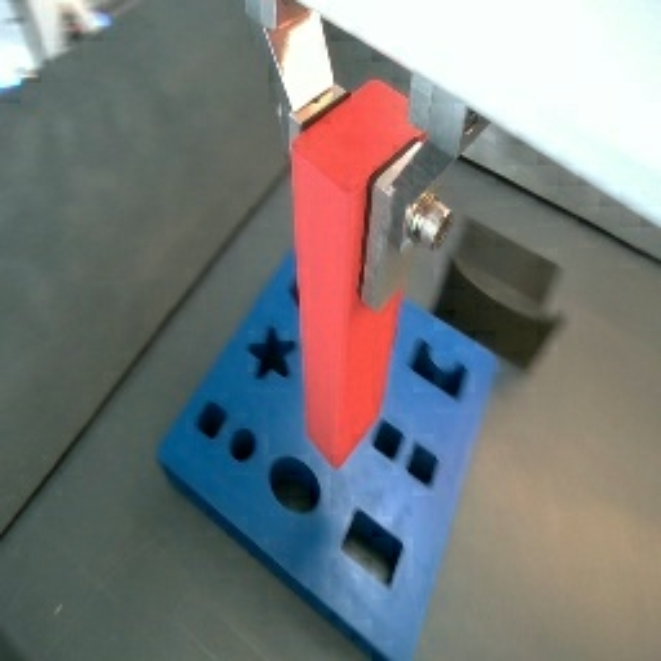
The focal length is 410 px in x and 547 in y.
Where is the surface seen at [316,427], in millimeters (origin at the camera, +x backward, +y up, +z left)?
(-220, -38, 3)

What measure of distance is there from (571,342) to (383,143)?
1.461 ft

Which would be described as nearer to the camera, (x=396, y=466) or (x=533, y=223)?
(x=396, y=466)

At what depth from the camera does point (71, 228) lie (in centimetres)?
37.6

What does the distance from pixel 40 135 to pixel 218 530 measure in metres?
0.308

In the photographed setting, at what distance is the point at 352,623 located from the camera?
287 millimetres

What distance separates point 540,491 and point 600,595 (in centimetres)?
7.5

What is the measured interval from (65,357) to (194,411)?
0.438 ft

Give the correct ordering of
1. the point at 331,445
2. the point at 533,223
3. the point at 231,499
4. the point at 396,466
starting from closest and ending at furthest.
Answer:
1. the point at 331,445
2. the point at 231,499
3. the point at 396,466
4. the point at 533,223

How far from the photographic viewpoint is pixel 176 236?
0.455 metres

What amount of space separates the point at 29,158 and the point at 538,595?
1.732 feet

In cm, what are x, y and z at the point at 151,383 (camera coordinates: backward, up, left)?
(-41.4, -3.9, 17.7)

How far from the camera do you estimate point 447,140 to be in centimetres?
9.8

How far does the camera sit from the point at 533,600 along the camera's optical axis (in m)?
0.345

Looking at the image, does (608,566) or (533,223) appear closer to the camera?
(608,566)

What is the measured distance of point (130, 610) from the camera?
1.066ft

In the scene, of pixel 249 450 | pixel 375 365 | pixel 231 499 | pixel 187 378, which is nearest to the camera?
pixel 375 365

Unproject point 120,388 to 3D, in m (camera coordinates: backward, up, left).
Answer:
(-0.410, -0.042, 0.206)

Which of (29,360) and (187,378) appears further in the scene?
(187,378)

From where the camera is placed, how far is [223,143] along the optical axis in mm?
500

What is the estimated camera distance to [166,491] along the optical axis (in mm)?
368

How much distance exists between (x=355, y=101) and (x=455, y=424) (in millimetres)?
277

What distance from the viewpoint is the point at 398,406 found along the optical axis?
1.195 ft
